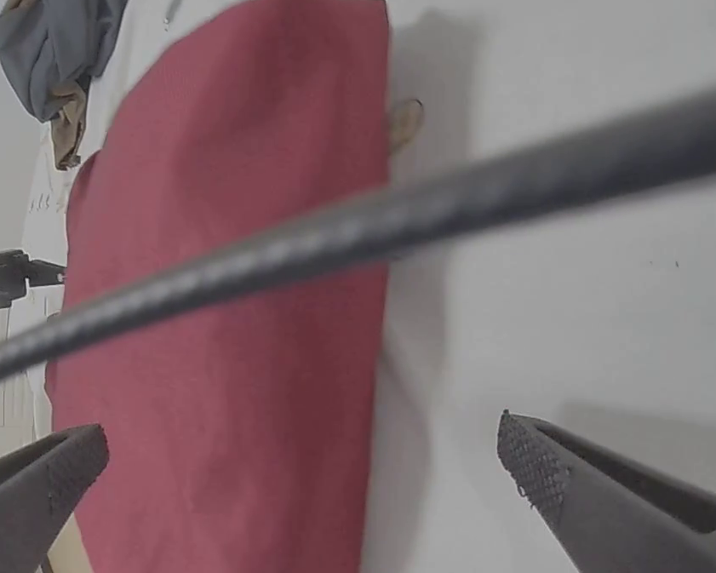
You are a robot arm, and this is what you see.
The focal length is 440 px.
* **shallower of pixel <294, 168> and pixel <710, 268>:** pixel <710, 268>
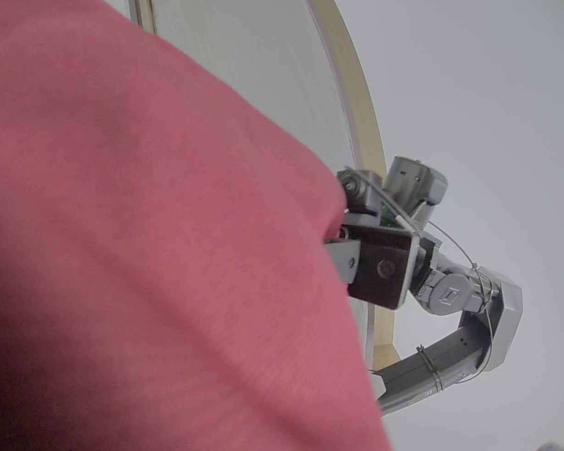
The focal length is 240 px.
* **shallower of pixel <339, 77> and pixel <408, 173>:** pixel <408, 173>
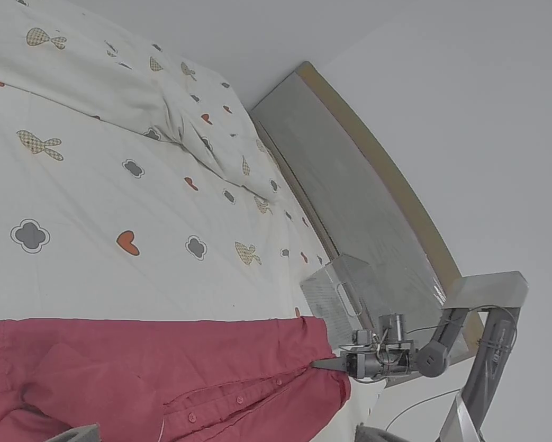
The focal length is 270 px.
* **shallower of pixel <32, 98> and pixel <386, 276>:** pixel <32, 98>
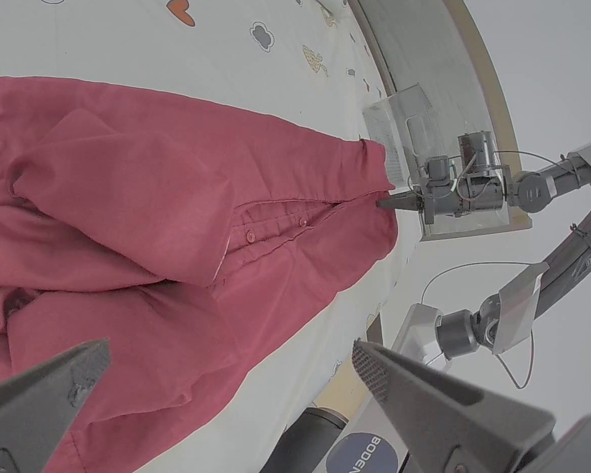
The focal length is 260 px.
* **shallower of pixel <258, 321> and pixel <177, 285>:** pixel <177, 285>
